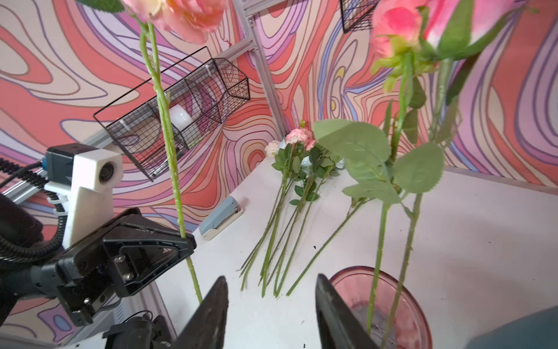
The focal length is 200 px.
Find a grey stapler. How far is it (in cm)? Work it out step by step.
Position in the image: (227, 211)
Edge pixels: (201, 234), (237, 203)
Apparent size = √((237 − 201)² + (234 − 203)²) = 48 px
True size ≈ 14.3 cm
Distance from the camera = focal length × true size ÷ apparent size = 200 × 14.3 ÷ 48 = 59.6 cm
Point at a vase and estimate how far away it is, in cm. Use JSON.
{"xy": [415, 338], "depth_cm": 18.2}
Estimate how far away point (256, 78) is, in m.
0.766
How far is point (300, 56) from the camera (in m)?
0.652
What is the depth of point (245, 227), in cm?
61.4
